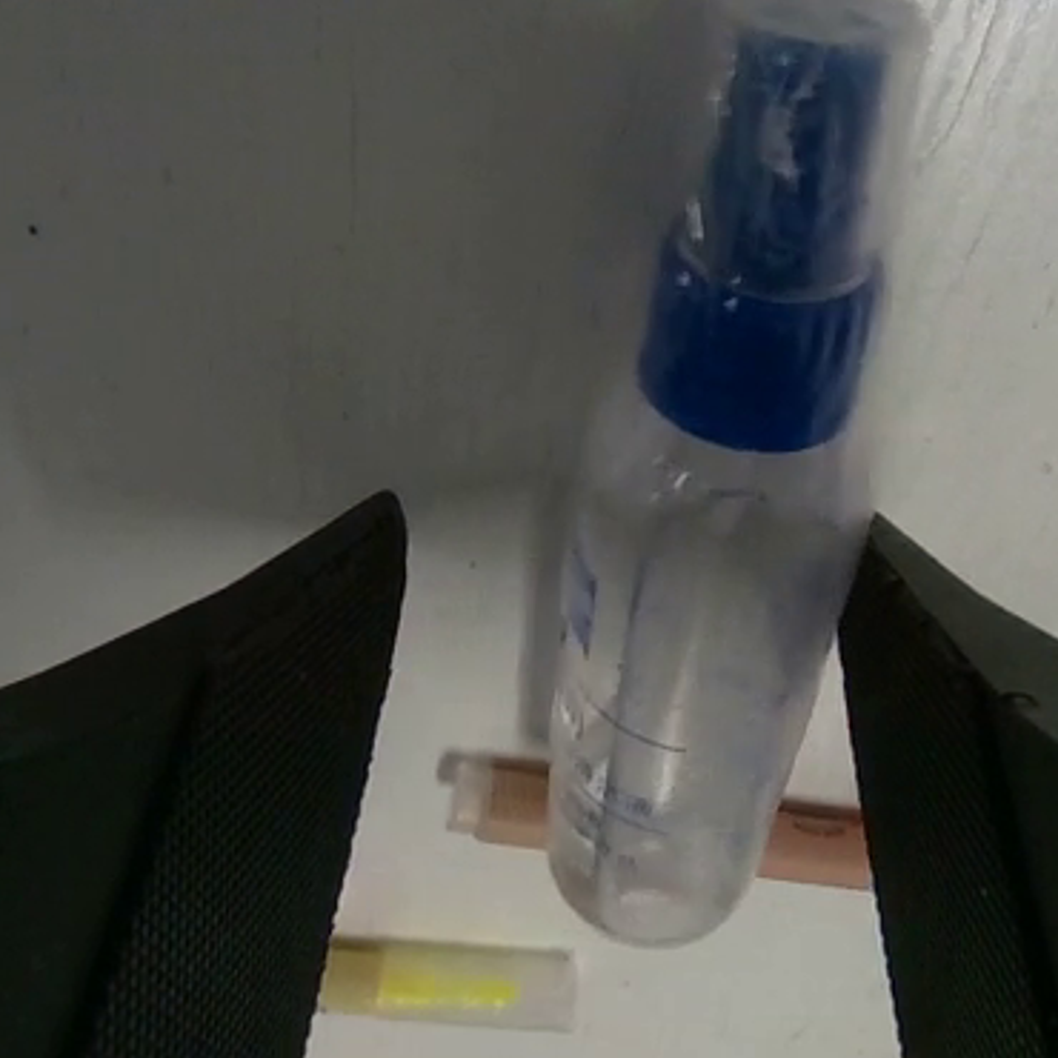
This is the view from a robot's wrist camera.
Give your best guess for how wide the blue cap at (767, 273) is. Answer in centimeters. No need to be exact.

about 2 cm

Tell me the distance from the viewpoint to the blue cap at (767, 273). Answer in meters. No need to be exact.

about 0.12 m

